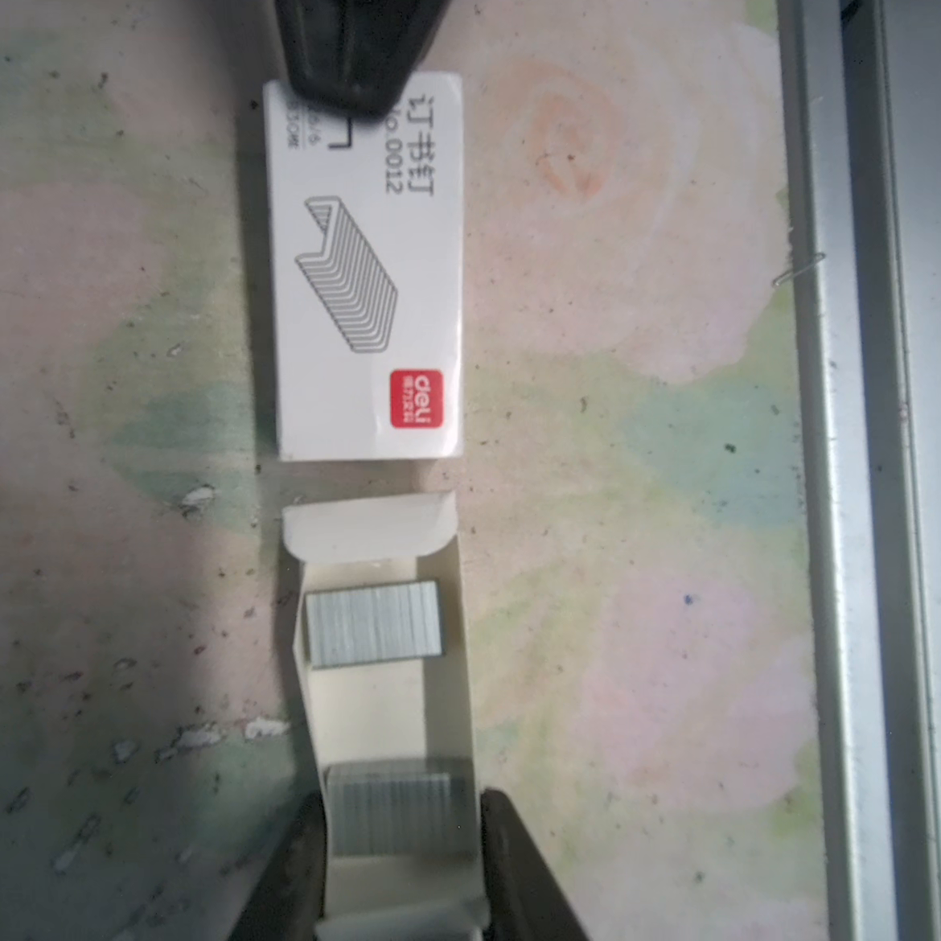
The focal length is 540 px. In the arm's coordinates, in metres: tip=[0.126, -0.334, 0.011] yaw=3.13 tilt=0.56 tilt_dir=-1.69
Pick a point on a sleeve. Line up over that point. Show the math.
Sleeve: pixel (367, 267)
Spot straight below the gripper: (395, 816)
Error right in the image ≈ -0.006 m
Error up in the image ≈ 0.085 m
Image right, in the arm's axes = (cos(yaw), sin(yaw)) = (cos(3.13), sin(3.13)) = (-1.000, 0.012)
Image up, in the arm's axes = (-sin(yaw), cos(yaw)) = (-0.012, -1.000)
Move = error right · image right + error up · image up = -0.006 · (-1.000, 0.012) + 0.085 · (-0.012, -1.000) = (0.005, -0.085) m
Goal = tip + move = (0.126, -0.334) + (0.005, -0.085) = (0.131, -0.419) m
Distance to move = √(0.005² + (-0.085)²) = 0.085 m
Lined up before moving (within 0.02 m)? 0.085 ≥ 0.02, so no
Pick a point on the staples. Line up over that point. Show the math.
Staples: pixel (371, 625)
Spot straight below the gripper: (395, 816)
Error right in the image ≈ -0.005 m
Error up in the image ≈ 0.031 m
Image right, in the arm's axes = (cos(yaw), sin(yaw)) = (cos(3.13), sin(3.13)) = (-1.000, 0.012)
Image up, in the arm's axes = (-sin(yaw), cos(yaw)) = (-0.012, -1.000)
Move = error right · image right + error up · image up = -0.005 · (-1.000, 0.012) + 0.031 · (-0.012, -1.000) = (0.005, -0.031) m
Goal = tip + move = (0.126, -0.334) + (0.005, -0.031) = (0.131, -0.365) m
Distance to move = √(0.005² + (-0.031)²) = 0.031 m
Lined up before moving (within 0.02 m)? 0.031 ≥ 0.02, so no
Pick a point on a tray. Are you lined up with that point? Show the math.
Tray: pixel (367, 709)
Spot straight below the gripper: (395, 816)
Error right in the image ≈ -0.005 m
Error up in the image ≈ 0.018 m
Image right, in the arm's axes = (cos(yaw), sin(yaw)) = (cos(3.13), sin(3.13)) = (-1.000, 0.012)
Image up, in the arm's axes = (-sin(yaw), cos(yaw)) = (-0.012, -1.000)
Move = error right · image right + error up · image up = -0.005 · (-1.000, 0.012) + 0.018 · (-0.012, -1.000) = (0.005, -0.018) m
Goal = tip + move = (0.126, -0.334) + (0.005, -0.018) = (0.131, -0.352) m
Distance to move = √(0.005² + (-0.018)²) = 0.019 m
Lined up (within 0.02 m)? 0.019 < 0.02, so yes
